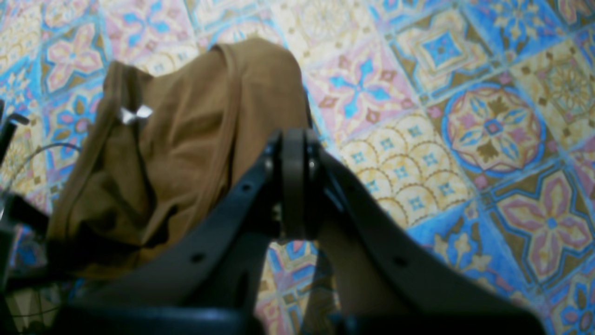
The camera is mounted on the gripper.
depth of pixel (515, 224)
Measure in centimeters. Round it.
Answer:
21
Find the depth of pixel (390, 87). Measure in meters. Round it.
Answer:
0.25
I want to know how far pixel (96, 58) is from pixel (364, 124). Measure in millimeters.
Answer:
301
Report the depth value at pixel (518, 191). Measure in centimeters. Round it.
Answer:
22
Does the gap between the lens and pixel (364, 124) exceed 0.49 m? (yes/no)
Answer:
no
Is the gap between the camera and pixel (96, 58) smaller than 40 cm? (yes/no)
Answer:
yes
